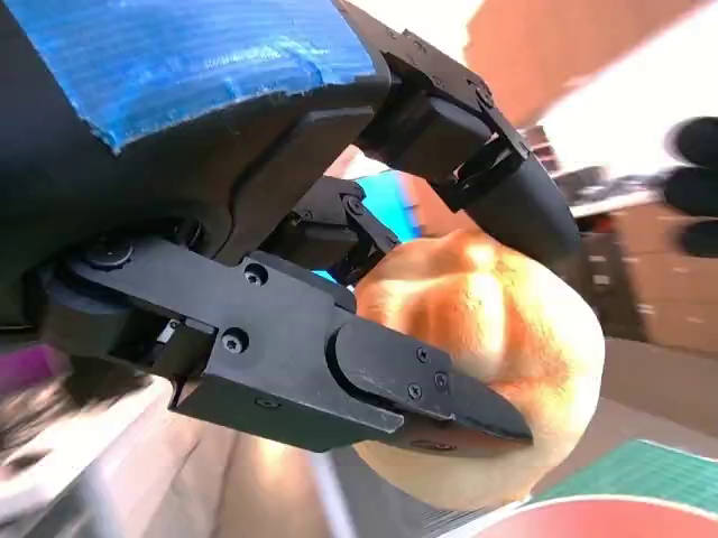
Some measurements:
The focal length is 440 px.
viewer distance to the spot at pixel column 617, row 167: 203.0 centimeters
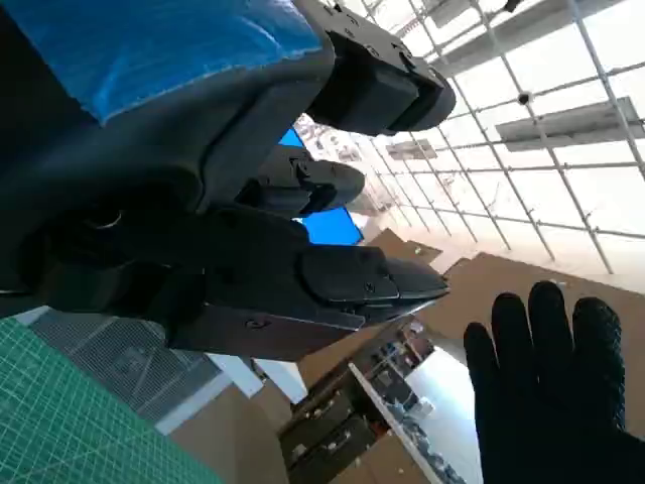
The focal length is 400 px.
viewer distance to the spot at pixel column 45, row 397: 32.4 centimeters
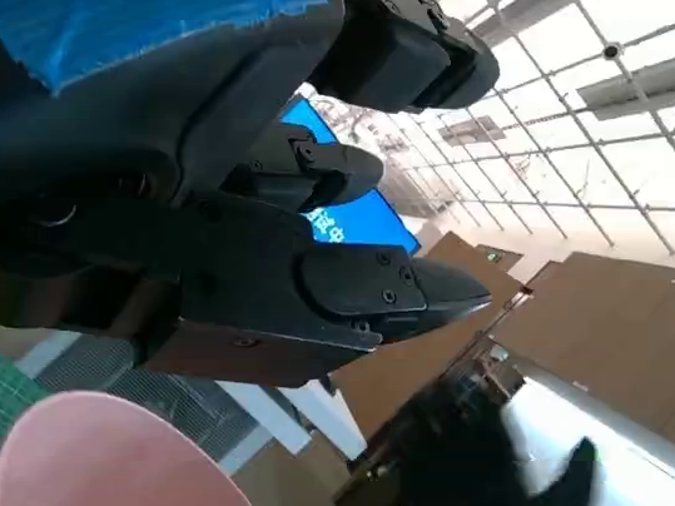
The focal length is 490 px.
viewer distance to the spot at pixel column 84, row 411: 24.8 centimeters
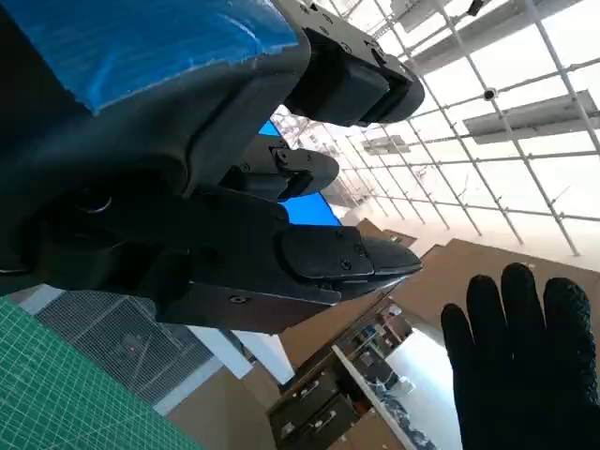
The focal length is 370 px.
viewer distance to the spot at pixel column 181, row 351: 122.3 centimeters
